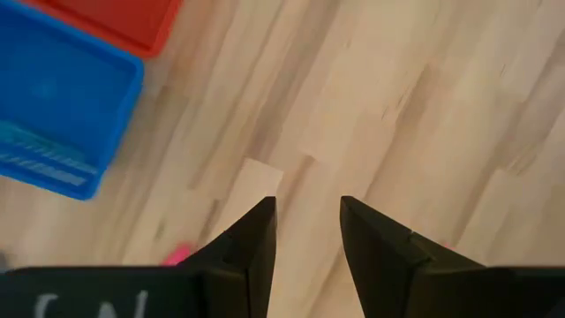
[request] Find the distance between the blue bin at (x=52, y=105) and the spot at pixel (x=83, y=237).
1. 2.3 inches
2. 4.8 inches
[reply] 2.
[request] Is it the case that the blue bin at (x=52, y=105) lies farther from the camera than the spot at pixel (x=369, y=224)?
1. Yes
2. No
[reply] 1.
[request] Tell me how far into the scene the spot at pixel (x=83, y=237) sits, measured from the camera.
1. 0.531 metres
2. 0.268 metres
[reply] 2.
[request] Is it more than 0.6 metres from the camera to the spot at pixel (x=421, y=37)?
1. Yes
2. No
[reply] 2.
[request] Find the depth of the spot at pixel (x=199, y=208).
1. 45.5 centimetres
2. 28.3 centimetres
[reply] 2.
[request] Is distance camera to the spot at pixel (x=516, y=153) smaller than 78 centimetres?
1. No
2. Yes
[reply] 2.
